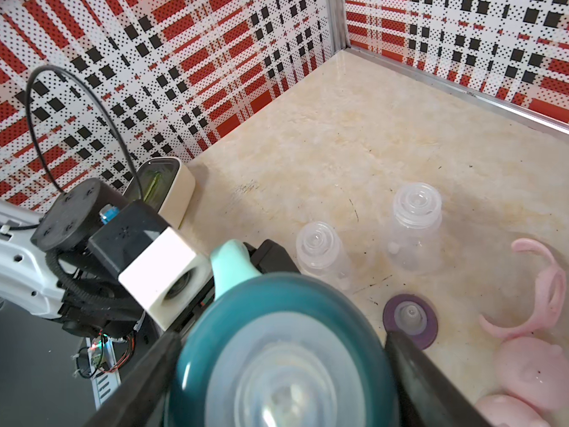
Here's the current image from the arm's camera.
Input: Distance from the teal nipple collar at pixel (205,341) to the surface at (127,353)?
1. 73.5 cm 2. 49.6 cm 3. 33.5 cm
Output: 2
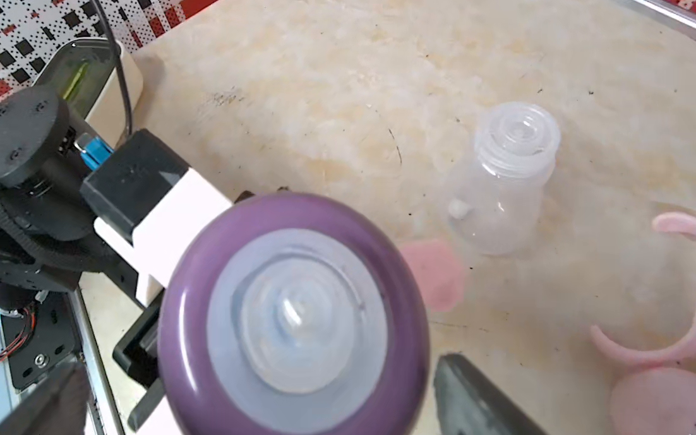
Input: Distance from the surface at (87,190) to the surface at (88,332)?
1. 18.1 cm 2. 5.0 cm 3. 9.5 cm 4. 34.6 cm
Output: 4
